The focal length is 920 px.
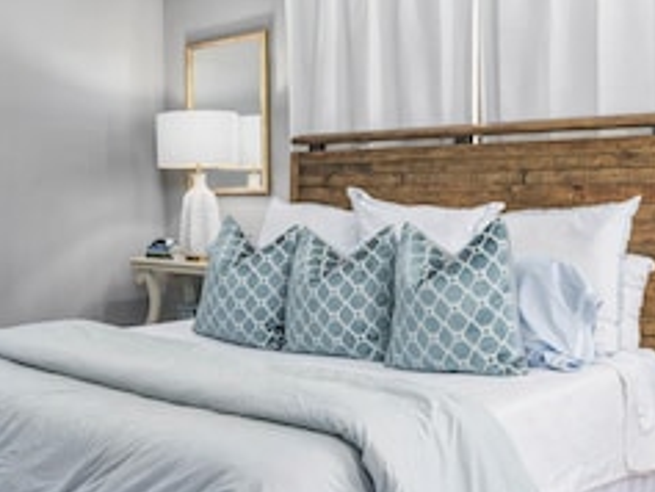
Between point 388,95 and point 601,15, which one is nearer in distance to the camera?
point 601,15

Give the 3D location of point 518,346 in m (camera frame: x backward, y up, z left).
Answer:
(-2.69, -0.28, -0.53)

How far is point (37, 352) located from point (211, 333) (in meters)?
0.75

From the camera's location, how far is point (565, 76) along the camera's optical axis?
3573 millimetres

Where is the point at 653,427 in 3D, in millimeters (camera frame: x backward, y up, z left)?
(-2949, -549, -985)

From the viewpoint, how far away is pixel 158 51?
5153 millimetres

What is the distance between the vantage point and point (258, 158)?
15.3 ft

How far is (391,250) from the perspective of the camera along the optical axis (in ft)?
9.74

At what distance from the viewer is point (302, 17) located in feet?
14.6

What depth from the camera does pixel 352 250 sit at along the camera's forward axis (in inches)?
132

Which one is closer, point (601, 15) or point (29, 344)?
point (29, 344)

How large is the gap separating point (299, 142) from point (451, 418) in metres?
2.45

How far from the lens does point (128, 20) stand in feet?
16.4

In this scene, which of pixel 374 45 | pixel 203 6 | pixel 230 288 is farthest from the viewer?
pixel 203 6

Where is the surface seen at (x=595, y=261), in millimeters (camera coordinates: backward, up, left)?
(-3052, -44, -848)

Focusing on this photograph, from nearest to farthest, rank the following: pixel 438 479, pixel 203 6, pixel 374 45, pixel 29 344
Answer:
1. pixel 438 479
2. pixel 29 344
3. pixel 374 45
4. pixel 203 6

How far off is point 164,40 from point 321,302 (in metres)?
2.76

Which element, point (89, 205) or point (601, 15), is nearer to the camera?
point (601, 15)

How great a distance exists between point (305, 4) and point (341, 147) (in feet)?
2.47

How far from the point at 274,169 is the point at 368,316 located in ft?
6.28

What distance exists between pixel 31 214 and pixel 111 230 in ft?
1.68

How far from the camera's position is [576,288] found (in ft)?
9.45

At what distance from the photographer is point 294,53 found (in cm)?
446
